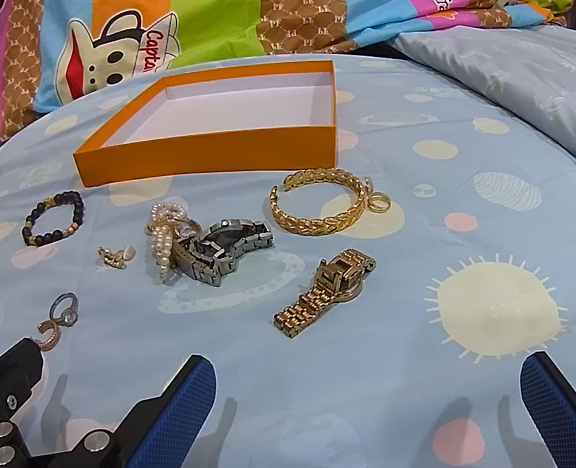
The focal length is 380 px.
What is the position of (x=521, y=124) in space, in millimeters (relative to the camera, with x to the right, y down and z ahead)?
(228, -115, 323)

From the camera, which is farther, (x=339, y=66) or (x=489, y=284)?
(x=339, y=66)

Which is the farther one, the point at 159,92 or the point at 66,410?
the point at 159,92

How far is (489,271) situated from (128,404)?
0.184m

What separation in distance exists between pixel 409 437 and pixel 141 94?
40.4 cm

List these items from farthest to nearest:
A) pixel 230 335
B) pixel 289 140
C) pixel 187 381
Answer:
pixel 289 140 > pixel 230 335 > pixel 187 381

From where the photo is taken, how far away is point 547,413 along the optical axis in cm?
7.8

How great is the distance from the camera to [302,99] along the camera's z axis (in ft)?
1.281

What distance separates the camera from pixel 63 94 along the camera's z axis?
0.526 meters

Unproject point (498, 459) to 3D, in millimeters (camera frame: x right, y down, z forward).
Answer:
(72, 82, 105)

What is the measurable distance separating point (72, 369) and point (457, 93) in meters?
0.448

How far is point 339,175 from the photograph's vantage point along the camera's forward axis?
9.91 inches

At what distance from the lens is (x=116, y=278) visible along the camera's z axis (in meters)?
0.203

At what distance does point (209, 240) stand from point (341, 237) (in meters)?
0.071

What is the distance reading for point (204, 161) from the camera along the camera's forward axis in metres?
0.270

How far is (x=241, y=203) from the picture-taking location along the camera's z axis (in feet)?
0.797

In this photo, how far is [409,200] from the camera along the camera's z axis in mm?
229

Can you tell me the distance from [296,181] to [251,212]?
0.040 m

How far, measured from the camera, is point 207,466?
0.120 m

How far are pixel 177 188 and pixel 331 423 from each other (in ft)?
0.637

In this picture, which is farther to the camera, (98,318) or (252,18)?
(252,18)

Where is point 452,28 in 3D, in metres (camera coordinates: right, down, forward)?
(0.268, -0.369, 0.561)

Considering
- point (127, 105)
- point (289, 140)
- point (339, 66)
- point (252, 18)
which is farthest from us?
point (252, 18)
